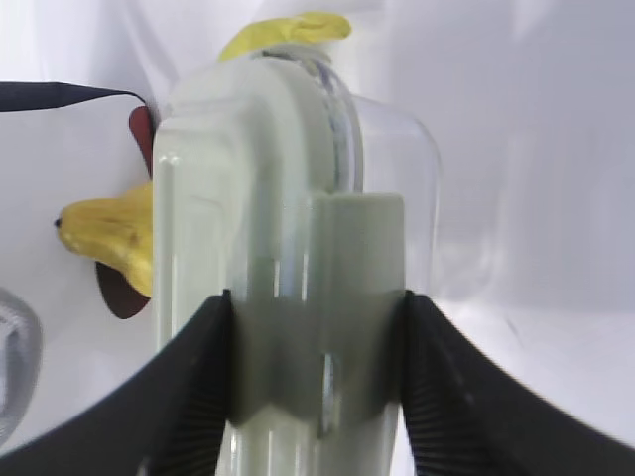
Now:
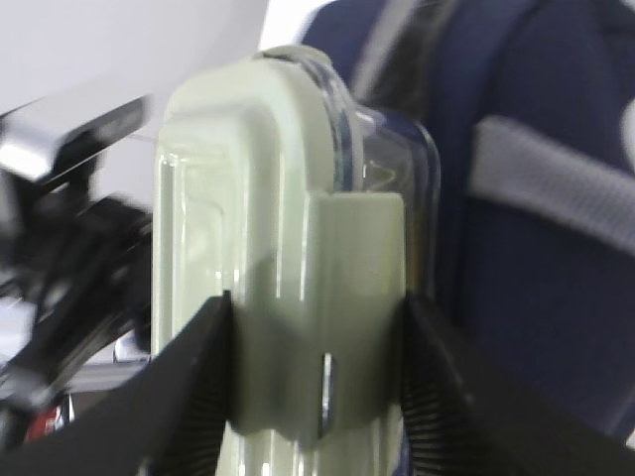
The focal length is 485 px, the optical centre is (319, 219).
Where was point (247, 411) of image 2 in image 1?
moved
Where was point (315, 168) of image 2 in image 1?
moved
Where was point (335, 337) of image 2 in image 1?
moved
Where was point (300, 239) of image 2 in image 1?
moved
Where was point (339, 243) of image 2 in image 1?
moved
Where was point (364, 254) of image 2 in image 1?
moved
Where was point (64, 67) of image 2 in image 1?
out of view
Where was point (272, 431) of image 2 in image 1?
moved
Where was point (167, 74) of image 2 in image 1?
out of view
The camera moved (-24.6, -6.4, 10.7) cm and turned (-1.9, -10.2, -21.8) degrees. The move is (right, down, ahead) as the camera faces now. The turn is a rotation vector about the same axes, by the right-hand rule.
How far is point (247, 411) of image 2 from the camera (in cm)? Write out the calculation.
Same point in image 1: it moved, so can't triangulate
Depth ~ 10.2 cm
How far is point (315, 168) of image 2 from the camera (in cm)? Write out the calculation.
Same point in image 1: it moved, so can't triangulate
Depth ~ 9.6 cm
